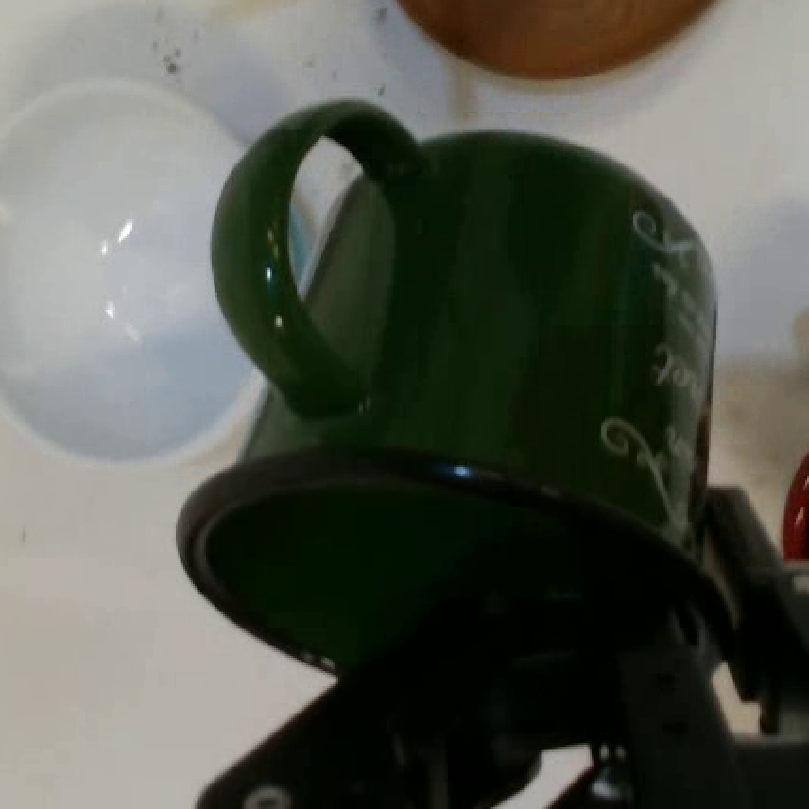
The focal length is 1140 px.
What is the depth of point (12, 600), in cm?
53.4
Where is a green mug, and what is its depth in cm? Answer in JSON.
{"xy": [498, 326], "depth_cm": 14.3}
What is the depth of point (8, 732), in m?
0.542
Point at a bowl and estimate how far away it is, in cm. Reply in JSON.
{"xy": [89, 326], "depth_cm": 48.3}
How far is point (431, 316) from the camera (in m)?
0.144
